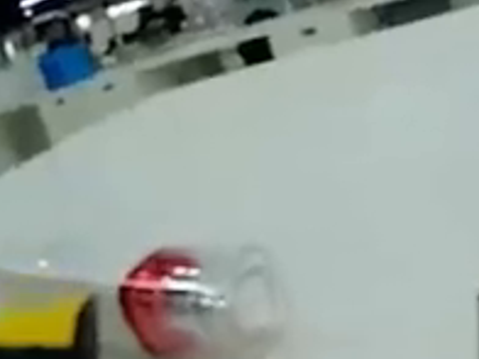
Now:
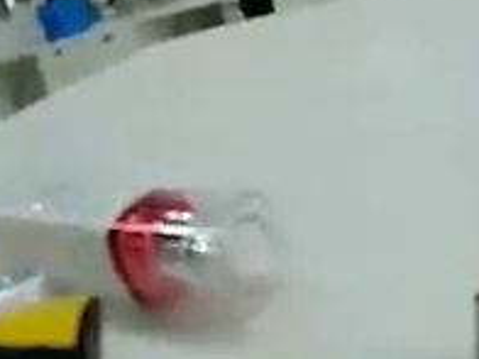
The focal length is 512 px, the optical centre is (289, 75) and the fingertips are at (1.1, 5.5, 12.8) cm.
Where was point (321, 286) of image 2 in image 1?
[326, 331]
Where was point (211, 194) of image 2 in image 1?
[216, 249]
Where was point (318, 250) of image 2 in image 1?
[322, 293]
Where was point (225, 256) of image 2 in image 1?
[230, 310]
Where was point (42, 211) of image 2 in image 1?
[48, 267]
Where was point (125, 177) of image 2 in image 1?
[133, 232]
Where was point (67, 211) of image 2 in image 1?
[71, 266]
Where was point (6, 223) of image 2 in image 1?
[17, 279]
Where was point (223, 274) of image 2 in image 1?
[229, 326]
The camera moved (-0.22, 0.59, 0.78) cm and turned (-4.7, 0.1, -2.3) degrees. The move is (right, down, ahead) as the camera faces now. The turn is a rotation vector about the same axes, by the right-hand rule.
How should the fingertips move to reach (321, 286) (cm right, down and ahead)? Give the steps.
Same point in image 1: (326, 331)
Lens distortion: too large to triangulate
Estimated depth ≈ 16.9 cm
Right of the camera ≈ 1.1 cm
Down from the camera ≈ 7.5 cm
Offset = (right, down, depth) - fingertips = (1.1, 7.5, 16.9) - (1.1, 5.5, 12.8) = (0.0, 2.0, 4.1) cm
Is that point where the fingertips would close? no
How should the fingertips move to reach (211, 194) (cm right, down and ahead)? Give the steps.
Same point in image 1: (216, 249)
Lens distortion: small
Corrected for the turn = (216, 249) rotated by (4.7, -0.1, 2.3) degrees = (211, 200)
Parallax in y = 200 - 194 = 6 px, too small to triangulate
Estimated depth ≈ 17.9 cm
Right of the camera ≈ -2.8 cm
Down from the camera ≈ 4.3 cm
Offset = (right, down, depth) - fingertips = (-2.8, 4.3, 17.9) - (1.1, 5.5, 12.8) = (-3.9, -1.2, 5.1) cm
Is that point where the fingertips would close? no
